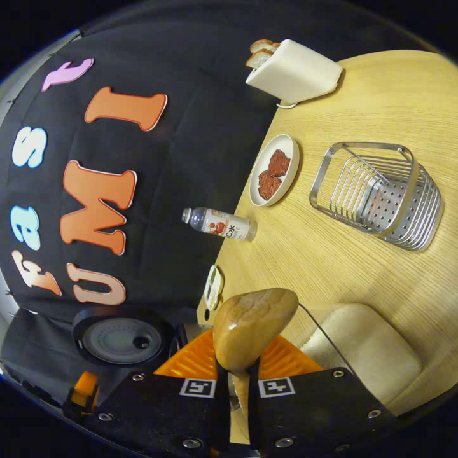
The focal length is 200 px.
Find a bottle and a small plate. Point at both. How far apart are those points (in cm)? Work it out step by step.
Bottle: at (212, 221), depth ≈ 47.5 cm
Small plate: at (282, 144), depth ≈ 45.1 cm
Offset across the image ≈ 28.0 cm
Depth offset = 47.5 - 45.1 = 2.4 cm
Distance = √(offset across the image² + depth offset²) = √(28.0² + 2.4²) = 28.1 cm
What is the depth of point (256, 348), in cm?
8.0
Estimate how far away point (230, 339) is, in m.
0.077
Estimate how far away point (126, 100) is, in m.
0.458
